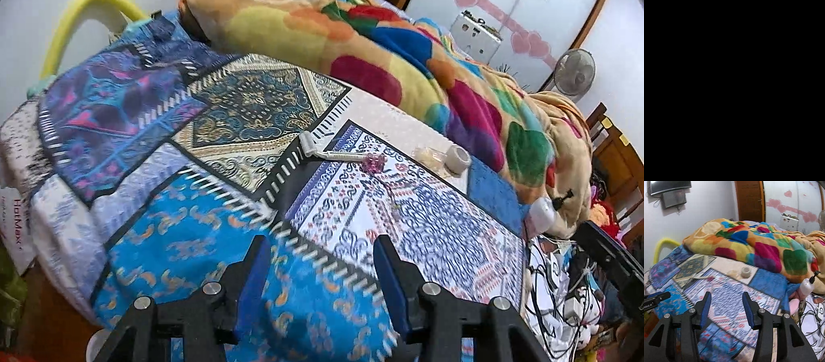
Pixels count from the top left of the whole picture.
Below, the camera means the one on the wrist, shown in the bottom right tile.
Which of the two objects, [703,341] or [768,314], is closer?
[768,314]

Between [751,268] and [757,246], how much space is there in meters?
0.143

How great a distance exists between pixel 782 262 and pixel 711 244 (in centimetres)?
42.1

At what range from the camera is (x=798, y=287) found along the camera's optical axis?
1.012ft

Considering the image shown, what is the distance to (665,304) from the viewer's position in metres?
0.255

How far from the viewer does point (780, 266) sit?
36.5cm

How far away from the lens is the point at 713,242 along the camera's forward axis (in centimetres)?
50.5

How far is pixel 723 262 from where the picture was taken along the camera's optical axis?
413 mm

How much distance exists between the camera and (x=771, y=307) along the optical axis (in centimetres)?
23.6

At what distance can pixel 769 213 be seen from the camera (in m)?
1.485

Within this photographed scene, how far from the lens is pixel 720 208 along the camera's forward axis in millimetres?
1728

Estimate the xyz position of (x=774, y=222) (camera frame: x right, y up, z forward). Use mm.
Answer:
(942, 1103, 1561)

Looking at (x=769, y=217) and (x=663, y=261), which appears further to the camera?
(x=769, y=217)

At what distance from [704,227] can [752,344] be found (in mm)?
838

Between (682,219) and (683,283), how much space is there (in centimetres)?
128.5

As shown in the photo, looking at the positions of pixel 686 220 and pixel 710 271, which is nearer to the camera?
pixel 710 271

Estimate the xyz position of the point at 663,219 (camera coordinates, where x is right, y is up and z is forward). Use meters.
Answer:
(-0.972, 0.749, 0.724)
